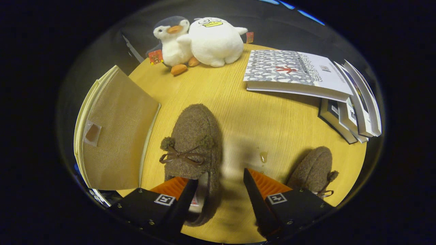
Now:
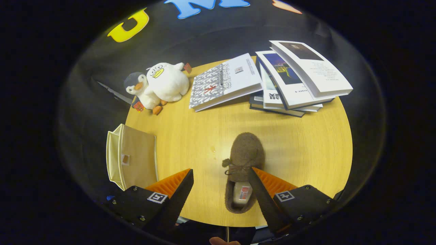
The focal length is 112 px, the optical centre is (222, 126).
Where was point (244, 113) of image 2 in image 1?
[311, 119]
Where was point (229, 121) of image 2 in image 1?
[296, 122]
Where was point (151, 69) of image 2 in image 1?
[202, 19]
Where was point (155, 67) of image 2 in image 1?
[211, 19]
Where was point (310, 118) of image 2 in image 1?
[352, 148]
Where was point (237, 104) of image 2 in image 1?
[305, 104]
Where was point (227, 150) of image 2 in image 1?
[284, 163]
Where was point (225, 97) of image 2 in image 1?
[309, 90]
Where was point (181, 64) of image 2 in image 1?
[244, 29]
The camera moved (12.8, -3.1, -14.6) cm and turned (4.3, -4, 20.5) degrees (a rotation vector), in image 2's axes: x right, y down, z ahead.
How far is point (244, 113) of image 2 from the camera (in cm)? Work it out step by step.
Same point in image 1: (311, 119)
Lens distortion: too large to triangulate
Depth ≈ 31.9 cm
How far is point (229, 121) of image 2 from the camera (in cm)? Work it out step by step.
Same point in image 1: (296, 122)
Lens distortion: too large to triangulate
Depth ≈ 32.7 cm
